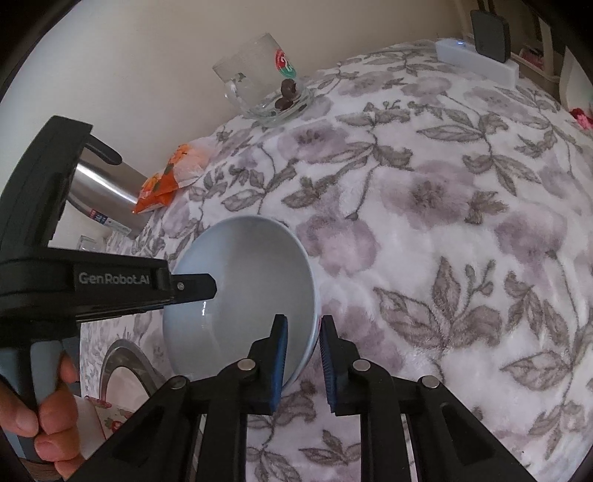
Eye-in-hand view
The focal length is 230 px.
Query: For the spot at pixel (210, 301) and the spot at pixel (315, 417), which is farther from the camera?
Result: the spot at pixel (210, 301)
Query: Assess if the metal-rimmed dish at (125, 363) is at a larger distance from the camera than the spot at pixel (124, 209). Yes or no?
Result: no
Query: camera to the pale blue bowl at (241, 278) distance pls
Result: 149 millimetres
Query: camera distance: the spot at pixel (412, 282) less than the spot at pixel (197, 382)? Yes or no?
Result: no
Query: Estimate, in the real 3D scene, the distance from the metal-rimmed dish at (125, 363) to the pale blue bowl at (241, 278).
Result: 146 millimetres
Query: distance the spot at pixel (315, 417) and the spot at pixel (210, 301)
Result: 108 millimetres
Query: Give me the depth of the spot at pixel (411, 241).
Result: 130 millimetres
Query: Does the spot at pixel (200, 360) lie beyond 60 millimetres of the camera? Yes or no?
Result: yes
